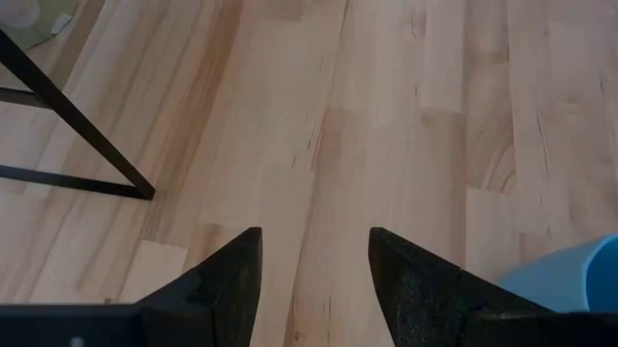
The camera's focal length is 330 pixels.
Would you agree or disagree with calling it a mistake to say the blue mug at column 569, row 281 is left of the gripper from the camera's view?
agree

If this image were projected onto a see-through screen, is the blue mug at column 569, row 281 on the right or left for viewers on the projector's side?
right

